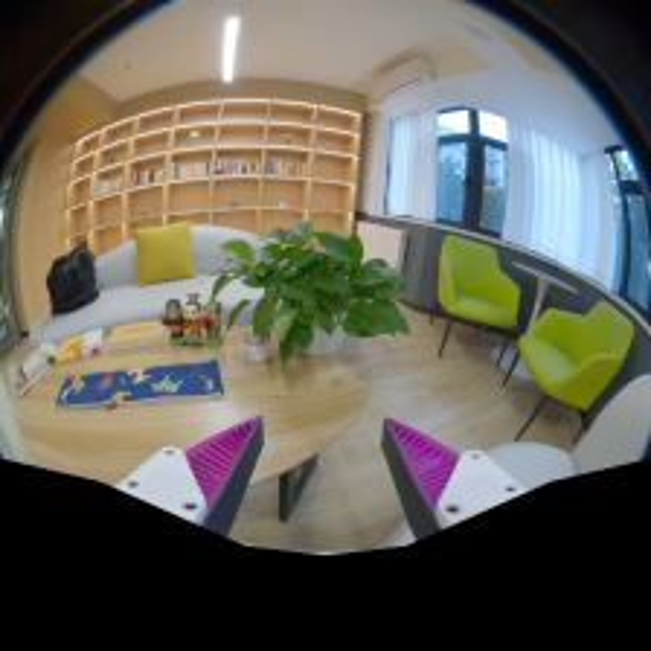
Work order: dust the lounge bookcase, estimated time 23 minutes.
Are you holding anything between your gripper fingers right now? No, nothing.
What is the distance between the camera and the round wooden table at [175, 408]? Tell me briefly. Its depth is about 43.8 centimeters.
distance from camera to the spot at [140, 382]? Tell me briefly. Roughly 47.1 centimeters.
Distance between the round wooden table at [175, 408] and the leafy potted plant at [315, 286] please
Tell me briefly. About 38.4 centimeters apart.
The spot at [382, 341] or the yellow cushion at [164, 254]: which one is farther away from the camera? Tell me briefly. The spot at [382, 341], by depth.
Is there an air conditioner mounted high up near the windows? Yes, a white air conditioner is mounted high up near the windows.
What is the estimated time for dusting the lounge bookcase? The estimated time is 23 minutes.
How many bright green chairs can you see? I can see two bright green chairs.
